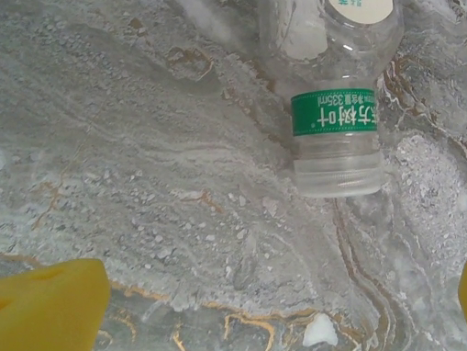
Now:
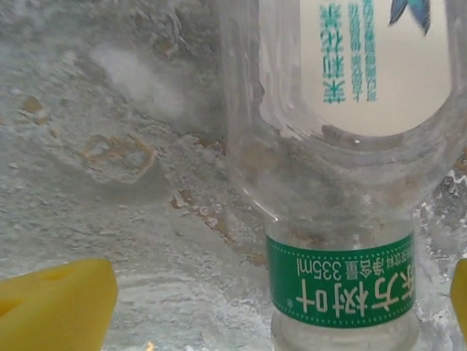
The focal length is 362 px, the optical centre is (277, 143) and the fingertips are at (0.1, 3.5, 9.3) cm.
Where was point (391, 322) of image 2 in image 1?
[366, 133]
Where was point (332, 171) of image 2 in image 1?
[340, 41]
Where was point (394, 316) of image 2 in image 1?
[368, 129]
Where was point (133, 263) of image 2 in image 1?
[196, 133]
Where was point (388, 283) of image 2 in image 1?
[365, 109]
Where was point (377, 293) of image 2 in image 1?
[360, 113]
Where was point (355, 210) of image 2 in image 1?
[349, 67]
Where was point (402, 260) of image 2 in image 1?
[371, 100]
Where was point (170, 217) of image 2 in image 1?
[220, 105]
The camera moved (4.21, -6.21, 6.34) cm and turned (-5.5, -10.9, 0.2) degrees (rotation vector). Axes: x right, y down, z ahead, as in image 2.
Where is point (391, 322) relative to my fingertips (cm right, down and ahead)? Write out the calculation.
Match in image 1: (366, 133)
Lens distortion: small
Corrected for the turn = (366, 133) rotated by (5.5, 10.9, -0.2) degrees = (445, 96)
Shift in y = 96 - 322 = -226 px
Pixels from centre = 96 - 143 = -47 px
Depth = (focal length * move down - pixels from centre * move ahead) / shift = (362 * (-6.21) - (-47) * 6.34) / (-226) = (-2248.02 - (-297.98)) / (-226) = -1950.04 / (-226) = 8.6 cm
Right of the camera = (x - centre x) * depth / focal length = (391 - 277) * 8.6 / 362 = 2.7 cm
Down from the camera = (y - centre y) * depth / focal length = (322 - 143) * 8.6 / 362 = 4.3 cm
From the fingertips = (right, down, depth) - fingertips = (2.7, 4.3, 8.6) - (0.1, 3.5, 9.3) = (2.6, 0.8, -0.7) cm
Between the fingers? maybe
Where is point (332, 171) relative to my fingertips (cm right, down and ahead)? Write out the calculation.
Match in image 1: (340, 41)
Lens distortion: small
Corrected for the turn = (340, 41) rotated by (5.5, 10.9, -0.2) degrees = (417, -5)
Shift in y = -5 - 171 = -176 px
Pixels from centre = -5 - 143 = -148 px
Depth = (focal length * move down - pixels from centre * move ahead) / shift = (362 * (-6.21) - (-148) * 6.34) / (-176) = (-2248.02 - (-938.32)) / (-176) = -1309.7 / (-176) = 7.4 cm
Right of the camera = (x - centre x) * depth / focal length = (332 - 277) * 7.4 / 362 = 1.1 cm
Down from the camera = (y - centre y) * depth / focal length = (171 - 143) * 7.4 / 362 = 0.6 cm
From the fingertips = (right, down, depth) - fingertips = (1.1, 0.6, 7.4) - (0.1, 3.5, 9.3) = (1.0, -2.9, -1.9) cm
Between the fingers? no
